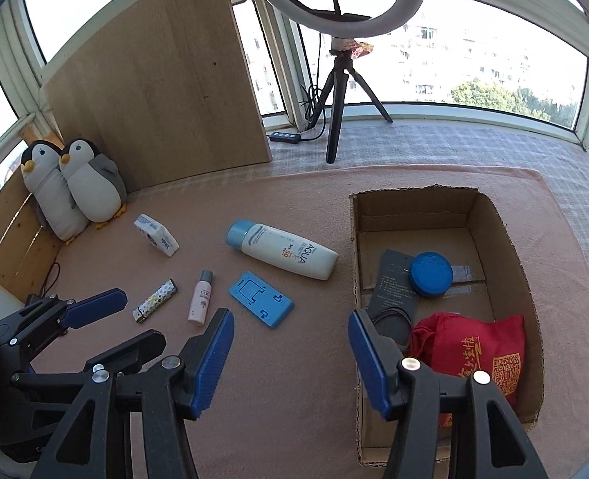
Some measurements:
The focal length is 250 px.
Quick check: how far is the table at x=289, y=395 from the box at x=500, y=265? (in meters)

0.255 m

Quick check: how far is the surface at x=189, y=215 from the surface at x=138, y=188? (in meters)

0.246 m

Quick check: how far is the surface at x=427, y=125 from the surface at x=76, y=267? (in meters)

0.829 m

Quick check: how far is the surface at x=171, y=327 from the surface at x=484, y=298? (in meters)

0.377 m

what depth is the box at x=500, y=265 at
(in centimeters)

20.1 cm

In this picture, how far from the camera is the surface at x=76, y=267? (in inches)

16.2 in

